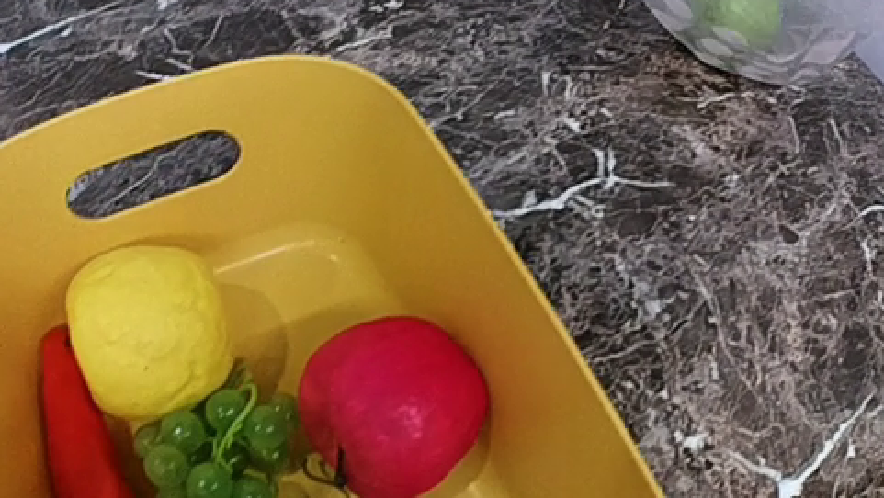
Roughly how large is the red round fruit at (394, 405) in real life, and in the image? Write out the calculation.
Real size ≈ 6.7 cm
Endpoints: (336, 336), (449, 469)
Size in pixels = √((449 − 336)² + (469 − 336)²) = 175 px
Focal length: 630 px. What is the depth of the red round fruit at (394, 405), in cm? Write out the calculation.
Distance from the camera = focal length × real size / size in pixels = 630 × 6.7 / 175 = 24.1 cm
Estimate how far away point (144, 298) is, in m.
0.224
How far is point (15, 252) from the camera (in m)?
0.217
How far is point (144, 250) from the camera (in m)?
0.238
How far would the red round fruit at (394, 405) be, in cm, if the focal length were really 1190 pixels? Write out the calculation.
Distance from the camera = focal length × real size / size in pixels = 1190 × 6.7 / 175 = 45.6 cm
